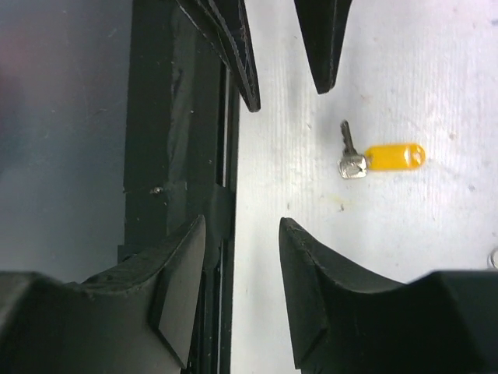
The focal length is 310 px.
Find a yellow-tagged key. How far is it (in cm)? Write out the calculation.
Location: (391, 156)
Opposite edges: (394, 144), (395, 169)
Size in the image = sqrt((395 - 394)^2 + (169 - 144)^2) = 25 px
True size: about 2.2 cm
Depth = focal length * true size / size in the image = 310 * 2.2 / 25 = 27.3 cm
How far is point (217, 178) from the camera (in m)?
0.336
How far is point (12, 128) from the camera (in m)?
0.488
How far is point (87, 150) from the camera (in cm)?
41.6
